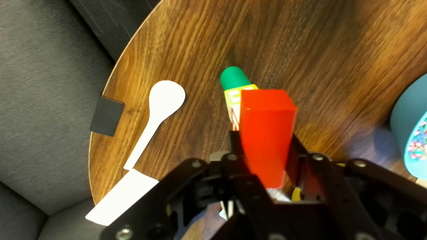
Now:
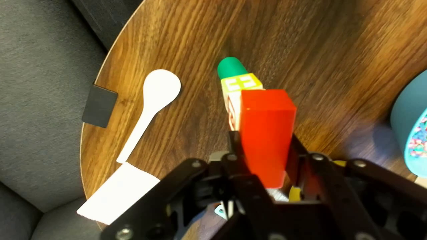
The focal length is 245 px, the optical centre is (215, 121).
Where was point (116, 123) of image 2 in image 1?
[123, 132]
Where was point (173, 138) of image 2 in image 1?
[178, 144]
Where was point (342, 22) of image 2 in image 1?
[341, 30]
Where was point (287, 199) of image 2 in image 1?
[288, 200]
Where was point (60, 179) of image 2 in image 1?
[65, 182]
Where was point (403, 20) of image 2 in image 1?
[400, 27]
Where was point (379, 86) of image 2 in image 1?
[378, 91]
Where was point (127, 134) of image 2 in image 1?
[134, 142]
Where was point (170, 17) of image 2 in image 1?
[174, 30]
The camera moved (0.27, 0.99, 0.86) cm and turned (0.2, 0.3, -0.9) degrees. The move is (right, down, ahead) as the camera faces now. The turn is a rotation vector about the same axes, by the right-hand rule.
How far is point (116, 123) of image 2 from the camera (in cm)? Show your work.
Match in image 1: (123, 132)
Lens distortion: small
With the camera's turn undone = (123, 132) rotated by (-0.2, -0.3, 0.9) degrees = (121, 131)
Parallax in y = 131 - 123 = 8 px, too small to triangulate
Depth ≈ 29.2 cm
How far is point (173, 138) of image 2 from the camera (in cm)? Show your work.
Match in image 1: (178, 144)
Lens distortion: small
With the camera's turn undone = (178, 144) rotated by (-0.2, -0.3, 0.9) degrees = (176, 144)
Parallax in y = 144 - 138 = 6 px, too small to triangulate
Depth ≈ 31.5 cm
